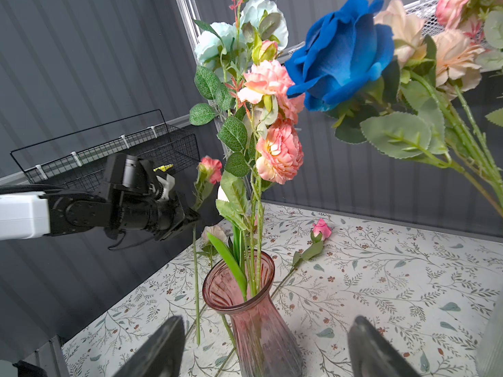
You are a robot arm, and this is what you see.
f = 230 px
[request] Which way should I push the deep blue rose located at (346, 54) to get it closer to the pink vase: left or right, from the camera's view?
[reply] left
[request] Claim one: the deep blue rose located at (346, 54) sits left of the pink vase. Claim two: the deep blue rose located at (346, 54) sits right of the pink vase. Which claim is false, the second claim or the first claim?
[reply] the first claim
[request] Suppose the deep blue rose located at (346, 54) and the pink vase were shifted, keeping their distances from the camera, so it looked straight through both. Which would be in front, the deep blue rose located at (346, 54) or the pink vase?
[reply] the deep blue rose
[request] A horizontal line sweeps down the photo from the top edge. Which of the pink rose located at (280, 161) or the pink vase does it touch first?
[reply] the pink rose
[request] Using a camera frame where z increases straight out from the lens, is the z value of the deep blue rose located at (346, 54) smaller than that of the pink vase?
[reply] yes
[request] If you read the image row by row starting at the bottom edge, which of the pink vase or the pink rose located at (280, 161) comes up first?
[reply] the pink vase
